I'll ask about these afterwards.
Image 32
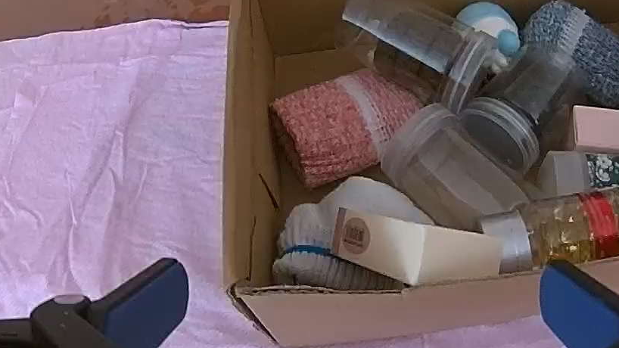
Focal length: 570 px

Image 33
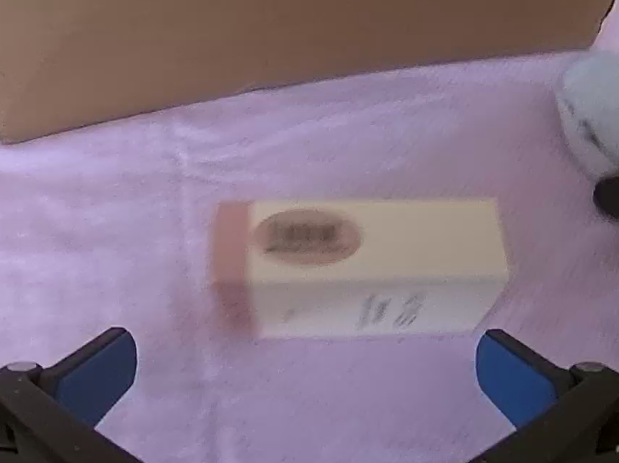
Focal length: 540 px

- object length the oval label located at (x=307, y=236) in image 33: 3 cm
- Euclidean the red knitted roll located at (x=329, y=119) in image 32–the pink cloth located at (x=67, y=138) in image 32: 20 cm
